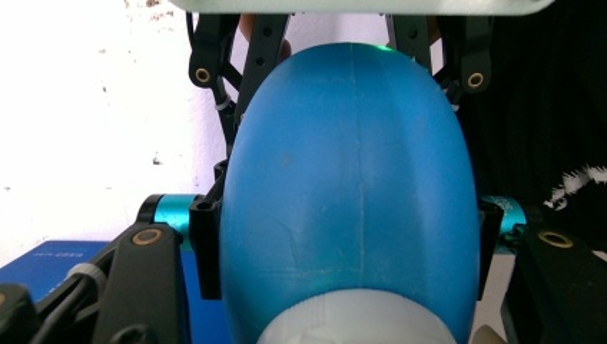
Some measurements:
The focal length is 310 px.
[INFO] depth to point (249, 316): 7 centimetres.
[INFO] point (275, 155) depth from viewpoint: 7 centimetres.
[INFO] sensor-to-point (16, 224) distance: 31 centimetres.
